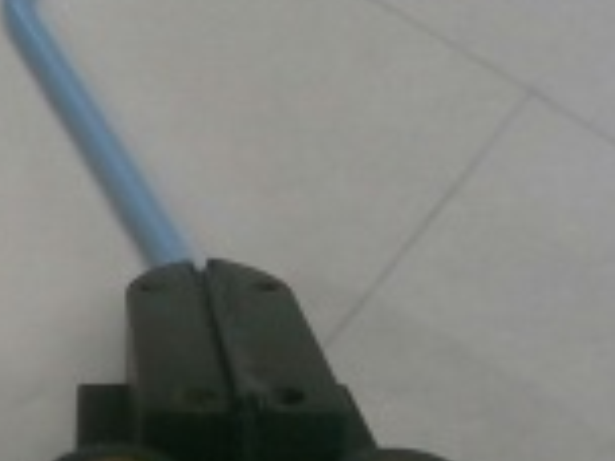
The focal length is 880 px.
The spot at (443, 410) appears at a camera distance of 0.113m.
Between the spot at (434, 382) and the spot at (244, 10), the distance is 0.060m.
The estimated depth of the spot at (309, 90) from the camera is 0.129m.
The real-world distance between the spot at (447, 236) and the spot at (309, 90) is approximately 0.028m.
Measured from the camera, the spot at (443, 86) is 0.130m away.
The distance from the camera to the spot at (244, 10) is 0.133m.
